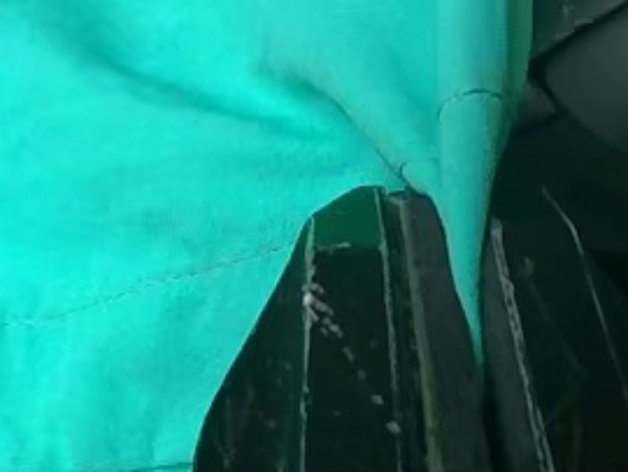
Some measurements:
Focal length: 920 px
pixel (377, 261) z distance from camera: 73 mm
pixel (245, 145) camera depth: 114 mm
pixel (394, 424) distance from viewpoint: 61 mm
